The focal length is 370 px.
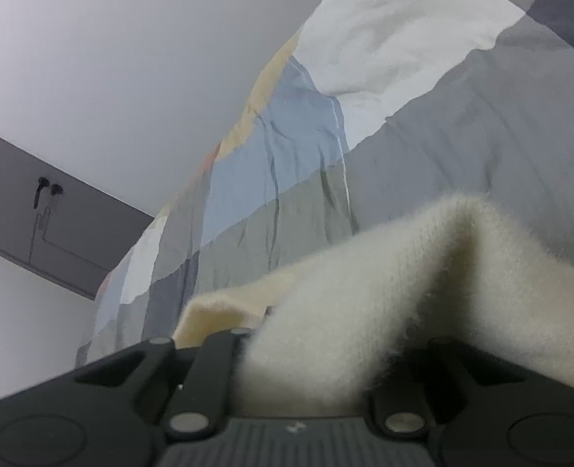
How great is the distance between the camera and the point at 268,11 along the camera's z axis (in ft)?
2.50

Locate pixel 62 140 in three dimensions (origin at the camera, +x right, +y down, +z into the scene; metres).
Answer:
(-0.762, -0.314, 1.061)

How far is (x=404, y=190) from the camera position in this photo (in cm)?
21.5

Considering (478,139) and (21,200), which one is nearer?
(478,139)

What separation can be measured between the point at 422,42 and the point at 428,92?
0.05 metres

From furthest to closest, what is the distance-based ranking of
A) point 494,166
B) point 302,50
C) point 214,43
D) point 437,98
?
point 214,43 → point 302,50 → point 437,98 → point 494,166

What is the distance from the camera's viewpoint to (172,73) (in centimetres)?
89.2

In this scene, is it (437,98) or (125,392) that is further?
(437,98)

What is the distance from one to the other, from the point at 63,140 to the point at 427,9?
47.78 inches

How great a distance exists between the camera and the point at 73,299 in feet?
6.20

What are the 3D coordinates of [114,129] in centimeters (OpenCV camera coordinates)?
(-54.1, -32.2, 103.8)

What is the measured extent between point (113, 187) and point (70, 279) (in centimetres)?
91.1

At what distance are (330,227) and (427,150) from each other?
8.3cm

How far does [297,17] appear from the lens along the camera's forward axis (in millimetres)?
773

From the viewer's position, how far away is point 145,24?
0.77 m

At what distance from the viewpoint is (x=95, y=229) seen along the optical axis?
145.5 centimetres

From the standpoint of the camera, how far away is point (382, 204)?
0.23 m

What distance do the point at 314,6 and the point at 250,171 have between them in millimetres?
610

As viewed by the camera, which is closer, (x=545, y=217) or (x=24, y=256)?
(x=545, y=217)

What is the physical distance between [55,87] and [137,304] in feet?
2.65

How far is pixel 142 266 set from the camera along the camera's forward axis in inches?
23.29

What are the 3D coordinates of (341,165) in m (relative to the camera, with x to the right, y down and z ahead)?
(0.040, -0.050, 0.267)

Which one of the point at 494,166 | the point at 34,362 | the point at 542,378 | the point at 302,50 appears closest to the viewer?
the point at 542,378
